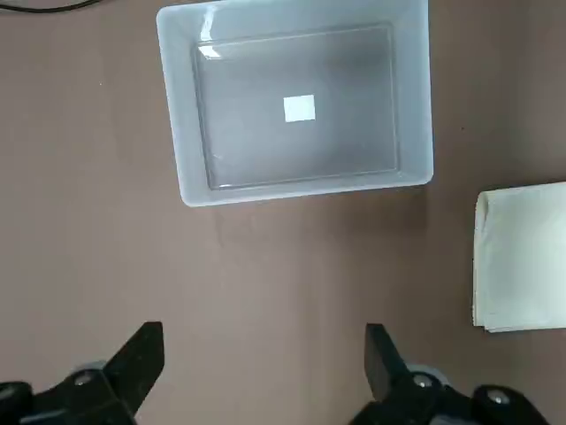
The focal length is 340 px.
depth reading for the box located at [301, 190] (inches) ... 18
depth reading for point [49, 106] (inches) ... 21
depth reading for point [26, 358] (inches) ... 23
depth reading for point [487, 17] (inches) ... 20
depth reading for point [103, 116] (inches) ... 21
